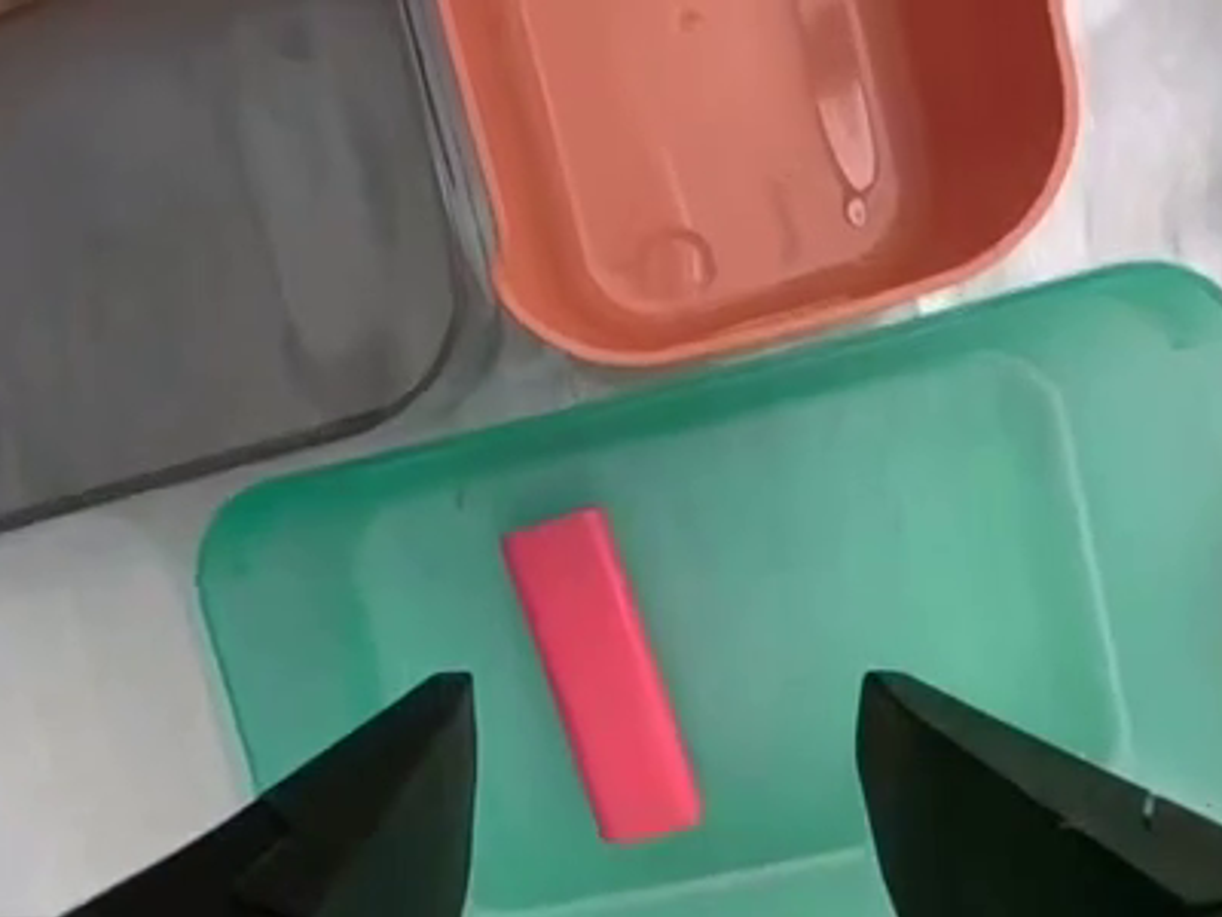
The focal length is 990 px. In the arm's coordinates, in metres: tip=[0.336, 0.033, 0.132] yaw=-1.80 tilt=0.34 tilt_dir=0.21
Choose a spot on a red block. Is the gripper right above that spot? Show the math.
Red block: at (597, 673)
Spot straight below the gripper: (697, 598)
Offset right in the image ≈ -0.023 m
Offset up in the image ≈ -0.016 m
Image right, in the arm's axes = (cos(yaw), sin(yaw)) = (cos(-1.80), sin(-1.80)) = (-0.227, -0.974)
Image up, in the arm's axes = (-sin(yaw), cos(yaw)) = (0.974, -0.227)
Move = offset right × image right + offset up × image up = -0.023 × (-0.227, -0.974) + (-0.016) × (0.974, -0.227) = (-0.010, 0.026) m
Target = tip + move = (0.336, 0.033) + (-0.010, 0.026) = (0.326, 0.059) m
Distance to move = √((-0.010)² + 0.026²) = 0.028 m
Lined up (within 0.02 m)? 0.028 ≥ 0.02, so no
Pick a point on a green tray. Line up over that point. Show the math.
Green tray: at (1061, 551)
Spot straight below the gripper: (697, 598)
Offset right in the image ≈ 0.085 m
Offset up in the image ≈ 0.013 m
Image right, in the arm's axes = (cos(yaw), sin(yaw)) = (cos(-1.80), sin(-1.80)) = (-0.227, -0.974)
Image up, in the arm's axes = (-sin(yaw), cos(yaw)) = (0.974, -0.227)
Move = offset right × image right + offset up × image up = 0.085 × (-0.227, -0.974) + 0.013 × (0.974, -0.227) = (-0.007, -0.086) m
Target = tip + move = (0.336, 0.033) + (-0.007, -0.086) = (0.329, -0.053) m
Distance to move = √((-0.007)² + (-0.086)²) = 0.086 m
Lined up before moving (within 0.02 m)? 0.086 ≥ 0.02, so no
